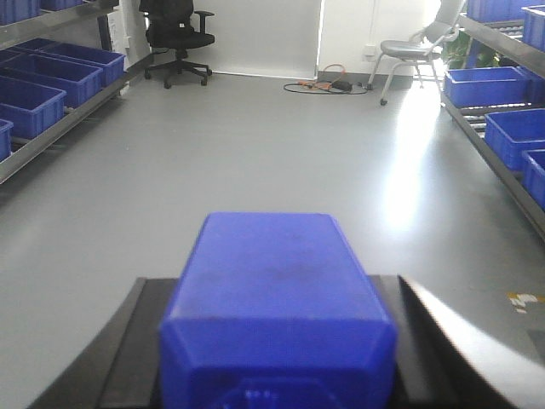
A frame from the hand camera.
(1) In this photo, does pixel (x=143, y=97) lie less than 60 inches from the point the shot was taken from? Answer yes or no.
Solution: No.
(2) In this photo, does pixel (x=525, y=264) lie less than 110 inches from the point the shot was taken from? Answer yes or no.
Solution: Yes.
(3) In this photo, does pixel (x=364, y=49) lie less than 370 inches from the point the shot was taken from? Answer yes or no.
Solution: Yes.
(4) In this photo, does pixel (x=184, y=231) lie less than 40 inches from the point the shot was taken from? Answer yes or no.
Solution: No.
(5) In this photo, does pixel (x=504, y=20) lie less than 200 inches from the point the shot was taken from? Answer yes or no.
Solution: Yes.
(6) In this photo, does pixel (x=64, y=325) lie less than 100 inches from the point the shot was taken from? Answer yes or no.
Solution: Yes.
